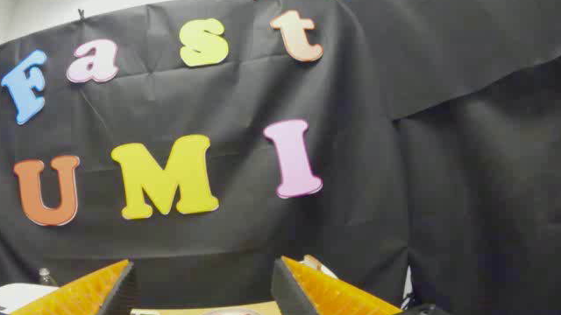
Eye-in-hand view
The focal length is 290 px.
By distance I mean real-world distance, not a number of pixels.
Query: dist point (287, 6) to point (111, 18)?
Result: 835 mm
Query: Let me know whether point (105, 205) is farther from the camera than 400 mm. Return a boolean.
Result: True
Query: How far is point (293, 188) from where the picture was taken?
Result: 1032 mm
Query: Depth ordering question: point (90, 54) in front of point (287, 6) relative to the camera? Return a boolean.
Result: True
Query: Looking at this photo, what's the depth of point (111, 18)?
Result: 949 mm
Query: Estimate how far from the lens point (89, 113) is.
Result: 870 mm
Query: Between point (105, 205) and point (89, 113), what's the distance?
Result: 411 mm
